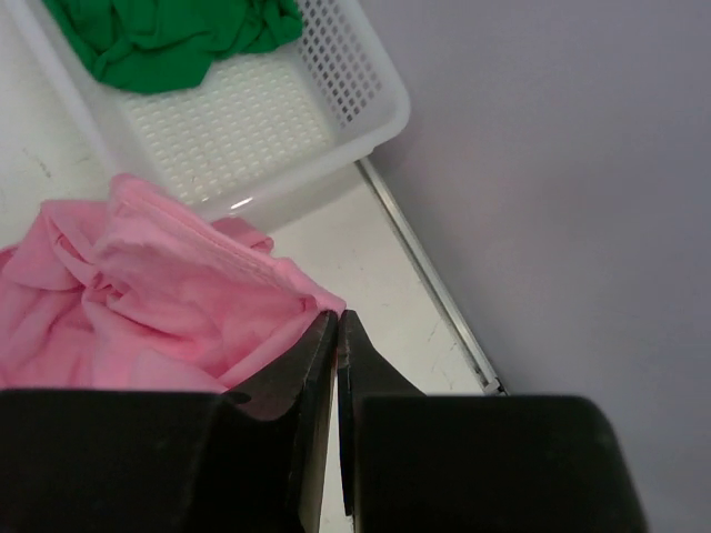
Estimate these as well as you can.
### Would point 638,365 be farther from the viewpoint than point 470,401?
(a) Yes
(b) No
a

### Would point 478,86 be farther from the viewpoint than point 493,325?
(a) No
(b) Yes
a

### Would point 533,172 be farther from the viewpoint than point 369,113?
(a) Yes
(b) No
b

